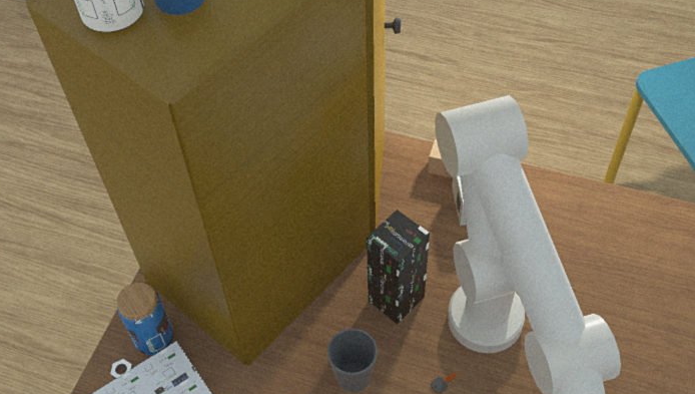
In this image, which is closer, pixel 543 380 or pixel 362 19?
pixel 362 19

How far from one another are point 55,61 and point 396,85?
177.4cm

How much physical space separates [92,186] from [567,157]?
142.0 cm

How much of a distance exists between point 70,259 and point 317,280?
1.19 m

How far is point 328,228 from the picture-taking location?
4.663 feet

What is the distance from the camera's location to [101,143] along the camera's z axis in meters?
1.20

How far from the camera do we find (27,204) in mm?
2555

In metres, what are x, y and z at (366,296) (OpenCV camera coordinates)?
(0.033, 0.176, 1.539)

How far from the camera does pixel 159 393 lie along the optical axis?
1.39 meters

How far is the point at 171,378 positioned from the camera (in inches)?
55.19

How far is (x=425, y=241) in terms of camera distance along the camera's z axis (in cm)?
137.1

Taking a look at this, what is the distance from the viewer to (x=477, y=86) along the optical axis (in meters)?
2.77

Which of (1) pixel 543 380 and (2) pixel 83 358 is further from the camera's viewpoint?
(2) pixel 83 358

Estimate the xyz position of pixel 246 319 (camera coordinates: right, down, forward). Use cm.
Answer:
(-15.8, 19.2, 136.3)

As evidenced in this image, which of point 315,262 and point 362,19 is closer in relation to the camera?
point 362,19

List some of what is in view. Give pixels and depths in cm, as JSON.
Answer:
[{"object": "key", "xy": [442, 383], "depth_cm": 143.5}, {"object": "box", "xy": [397, 266], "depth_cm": 135.1}, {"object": "cup", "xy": [353, 358], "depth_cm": 145.2}, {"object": "jar", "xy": [144, 318], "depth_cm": 138.5}]

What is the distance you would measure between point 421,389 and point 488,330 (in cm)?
14.9

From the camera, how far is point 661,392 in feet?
4.65
